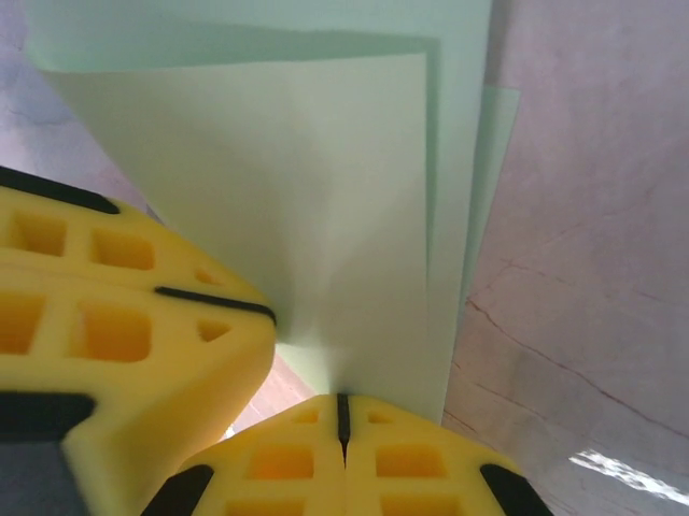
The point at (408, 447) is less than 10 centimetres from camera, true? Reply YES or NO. YES
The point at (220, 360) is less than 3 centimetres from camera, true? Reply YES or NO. NO
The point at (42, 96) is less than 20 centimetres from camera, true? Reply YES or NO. YES
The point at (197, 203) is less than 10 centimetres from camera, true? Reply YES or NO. YES
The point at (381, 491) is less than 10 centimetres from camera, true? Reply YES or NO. YES
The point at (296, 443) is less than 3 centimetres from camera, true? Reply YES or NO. NO
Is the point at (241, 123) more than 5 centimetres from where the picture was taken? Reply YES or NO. YES
